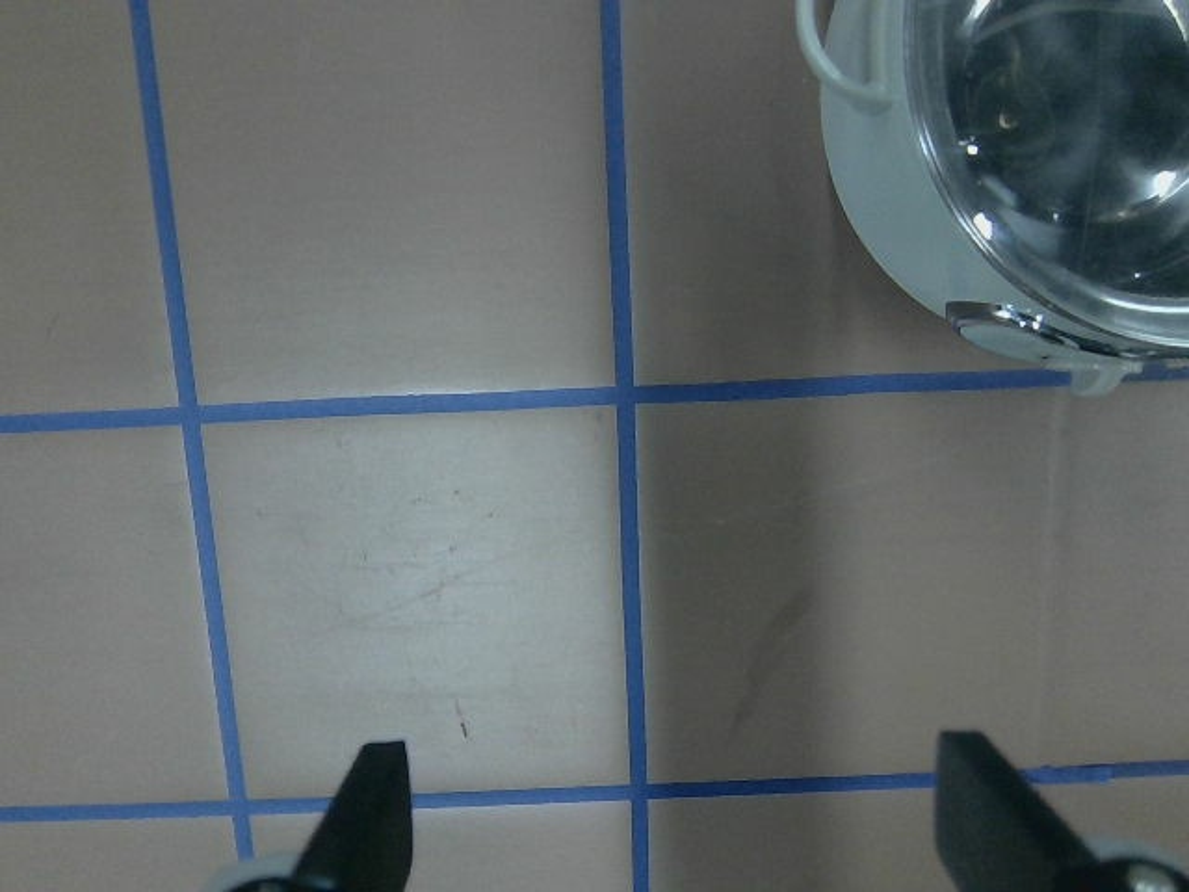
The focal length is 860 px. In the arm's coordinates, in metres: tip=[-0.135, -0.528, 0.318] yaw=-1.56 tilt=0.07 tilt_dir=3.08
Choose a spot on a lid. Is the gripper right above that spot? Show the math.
Lid: pixel (1050, 103)
Going straight down, the gripper lands at: (624, 452)
Gap right in the picture ≈ 0.199 m
Gap up in the picture ≈ 0.173 m
Picture right, in the arm's axes = (cos(yaw), sin(yaw)) = (cos(-1.56), sin(-1.56)) = (0.011, -1.000)
Picture up, in the arm's axes = (-sin(yaw), cos(yaw)) = (1.000, 0.011)
Move = gap right · picture right + gap up · picture up = 0.199 · (0.011, -1.000) + 0.173 · (1.000, 0.011) = (0.175, -0.197) m
Goal = tip + move = (-0.135, -0.528) + (0.175, -0.197) = (0.040, -0.725) m
Length of the move = √(0.175² + (-0.197)²) = 0.264 m
Lined up (within 0.02 m)? 0.264 ≥ 0.02, so no
